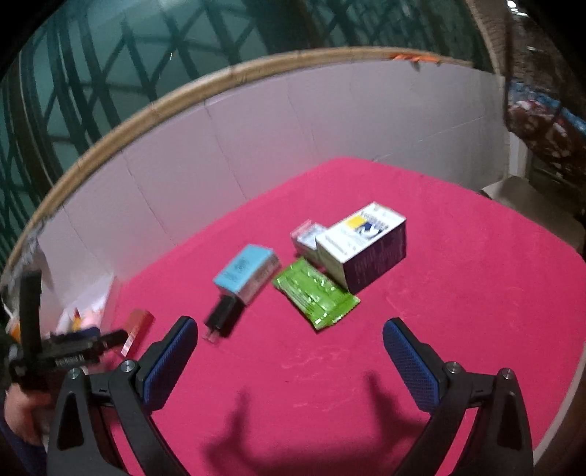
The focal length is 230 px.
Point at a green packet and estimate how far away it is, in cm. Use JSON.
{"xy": [324, 303], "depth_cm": 20.7}
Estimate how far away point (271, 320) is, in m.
0.229
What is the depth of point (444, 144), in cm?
67.3
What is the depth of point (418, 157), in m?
0.644
